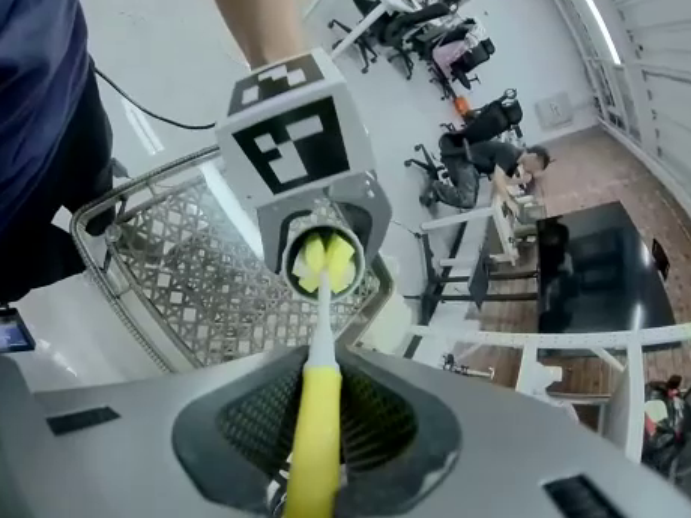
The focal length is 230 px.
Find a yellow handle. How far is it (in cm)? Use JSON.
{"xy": [325, 413], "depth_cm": 7.2}
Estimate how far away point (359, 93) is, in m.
1.959
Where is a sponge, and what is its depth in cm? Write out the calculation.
Pixel: (334, 255)
Edge pixels: (295, 262), (353, 262)
Span in pixels = 353 - 295 = 58 px
Actual span ≈ 5.5 cm
Distance from the camera = focal length · actual span / span in pixels = 230 · 5.5 / 58 = 21.8 cm
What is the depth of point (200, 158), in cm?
43.6
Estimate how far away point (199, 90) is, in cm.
119.8
